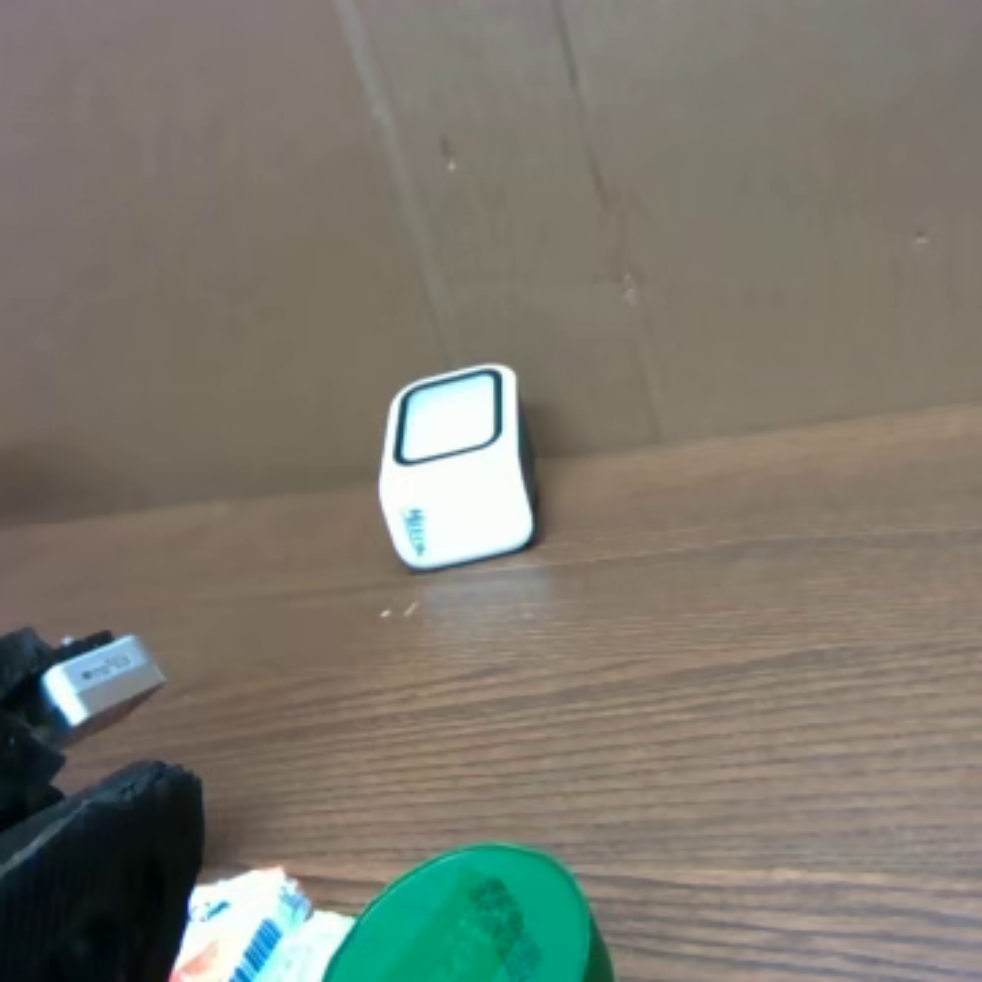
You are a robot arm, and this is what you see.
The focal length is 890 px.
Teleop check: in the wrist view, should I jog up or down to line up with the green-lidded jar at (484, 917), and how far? The TCP, moving up or down in the tool frame to center on the green-lidded jar at (484, 917), needs to go 10.2 centimeters down.
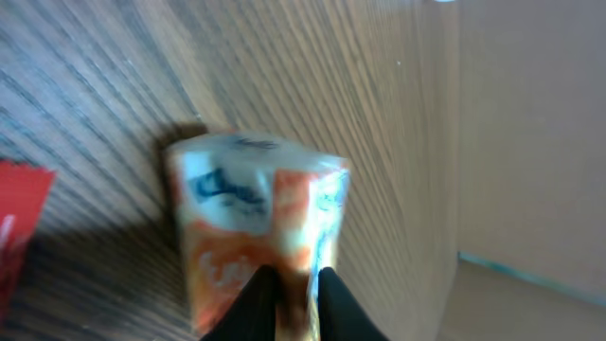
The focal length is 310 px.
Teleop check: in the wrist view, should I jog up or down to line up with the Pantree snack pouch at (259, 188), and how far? The TCP, moving up or down in the tool frame to center on the Pantree snack pouch at (259, 188), needs to go 3.0 centimeters up.
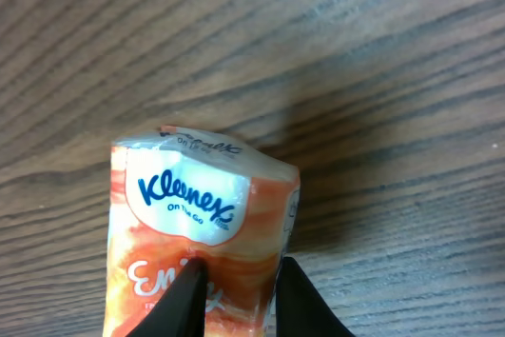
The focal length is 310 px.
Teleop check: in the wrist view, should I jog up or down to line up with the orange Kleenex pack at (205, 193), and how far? The TCP, moving up or down in the tool frame to center on the orange Kleenex pack at (205, 193), needs to go 3.0 centimeters up.
